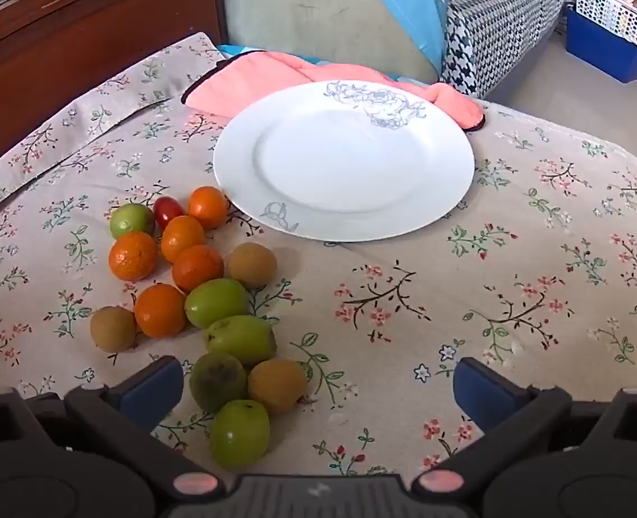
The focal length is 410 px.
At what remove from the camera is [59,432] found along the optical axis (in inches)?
2.86

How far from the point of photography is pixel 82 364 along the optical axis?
22.1 centimetres

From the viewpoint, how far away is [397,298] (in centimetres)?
24.4

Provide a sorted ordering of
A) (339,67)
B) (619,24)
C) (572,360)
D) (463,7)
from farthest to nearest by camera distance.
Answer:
(619,24) → (463,7) → (339,67) → (572,360)

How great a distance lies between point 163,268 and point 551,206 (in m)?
0.299

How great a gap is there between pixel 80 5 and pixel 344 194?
362 millimetres

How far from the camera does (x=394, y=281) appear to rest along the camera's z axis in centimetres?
25.2

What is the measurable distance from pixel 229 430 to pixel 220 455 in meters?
0.015

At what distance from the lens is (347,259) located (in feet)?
0.862

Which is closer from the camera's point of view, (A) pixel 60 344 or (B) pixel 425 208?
(A) pixel 60 344

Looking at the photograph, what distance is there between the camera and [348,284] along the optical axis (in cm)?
25.2

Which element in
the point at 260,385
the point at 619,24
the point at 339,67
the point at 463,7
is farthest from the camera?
the point at 619,24

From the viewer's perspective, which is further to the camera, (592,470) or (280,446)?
(280,446)

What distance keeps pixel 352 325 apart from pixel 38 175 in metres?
0.349

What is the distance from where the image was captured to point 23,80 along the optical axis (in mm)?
328

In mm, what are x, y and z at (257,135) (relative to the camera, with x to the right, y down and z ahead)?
(-52, -105, 344)

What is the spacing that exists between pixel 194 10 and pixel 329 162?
0.356 metres

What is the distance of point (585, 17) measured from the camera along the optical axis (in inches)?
48.78

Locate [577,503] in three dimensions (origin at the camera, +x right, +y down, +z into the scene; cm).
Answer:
(3.8, 3.6, 4.5)

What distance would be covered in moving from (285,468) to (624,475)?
16.6 centimetres

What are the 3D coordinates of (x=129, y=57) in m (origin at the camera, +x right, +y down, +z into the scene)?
(-0.231, -0.248, 0.433)

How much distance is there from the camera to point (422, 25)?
1.342 ft

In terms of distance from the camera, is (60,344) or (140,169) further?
(140,169)
